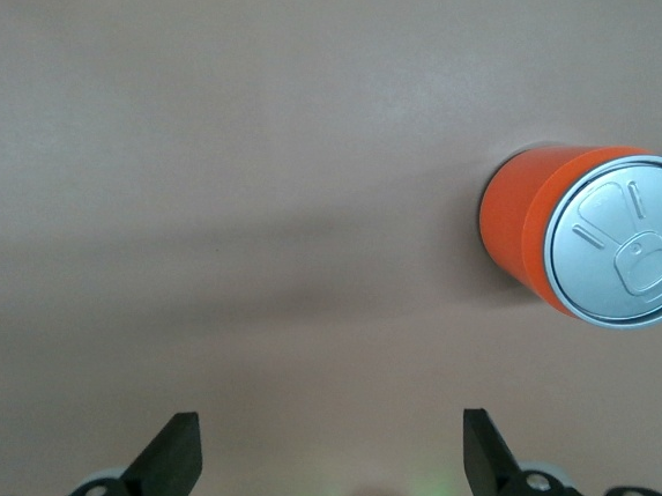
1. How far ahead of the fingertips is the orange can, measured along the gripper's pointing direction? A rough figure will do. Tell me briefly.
Estimated 24cm.
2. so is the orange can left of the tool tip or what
no
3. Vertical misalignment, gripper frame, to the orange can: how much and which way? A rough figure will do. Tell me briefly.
Estimate: 5cm up.
